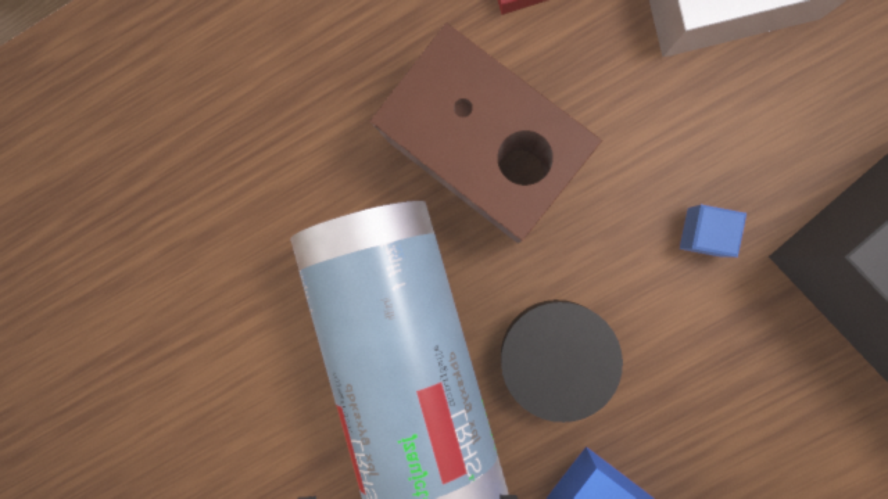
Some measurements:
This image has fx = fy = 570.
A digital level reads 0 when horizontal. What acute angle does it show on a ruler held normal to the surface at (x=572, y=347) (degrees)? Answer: ~90 deg
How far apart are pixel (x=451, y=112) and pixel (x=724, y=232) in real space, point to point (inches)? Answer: ~5 inches
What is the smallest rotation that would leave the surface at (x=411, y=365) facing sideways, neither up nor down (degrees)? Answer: ~70 deg
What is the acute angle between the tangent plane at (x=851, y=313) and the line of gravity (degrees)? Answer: ~0 deg
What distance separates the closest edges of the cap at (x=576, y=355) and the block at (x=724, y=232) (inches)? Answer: ~2 inches
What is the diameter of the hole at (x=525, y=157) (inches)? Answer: ~1 inch
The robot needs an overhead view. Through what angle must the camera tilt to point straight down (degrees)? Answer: ~5 deg
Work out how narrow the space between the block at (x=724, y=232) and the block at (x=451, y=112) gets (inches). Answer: ~2 inches
